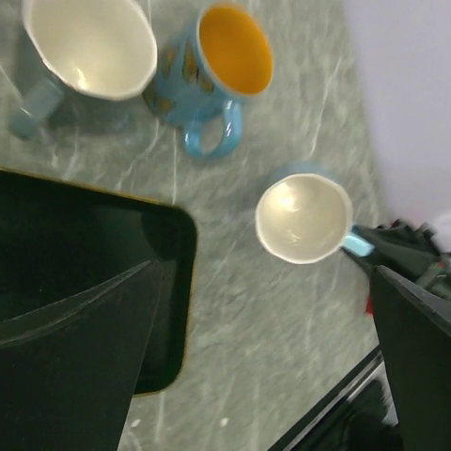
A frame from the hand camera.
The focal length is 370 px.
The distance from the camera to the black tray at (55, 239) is 12.3 in.
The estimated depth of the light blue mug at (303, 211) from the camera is 13.3 in.
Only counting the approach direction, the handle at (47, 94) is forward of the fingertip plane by 5.0 in.
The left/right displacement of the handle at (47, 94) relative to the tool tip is 5.6 in left.
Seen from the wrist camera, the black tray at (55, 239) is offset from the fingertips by 7.4 in left.
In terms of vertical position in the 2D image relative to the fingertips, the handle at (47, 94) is further up.
